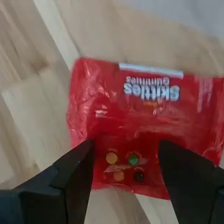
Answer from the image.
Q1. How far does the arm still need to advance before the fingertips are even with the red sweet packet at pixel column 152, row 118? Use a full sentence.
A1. Along the gripper's pointing direction, the red sweet packet at pixel column 152, row 118 lies ahead of the fingertips by 8 mm.

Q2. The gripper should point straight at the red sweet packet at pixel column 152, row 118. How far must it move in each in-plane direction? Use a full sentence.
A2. The gripper is lined up with the red sweet packet at pixel column 152, row 118 once it moves 13 mm to the right and 14 mm up.

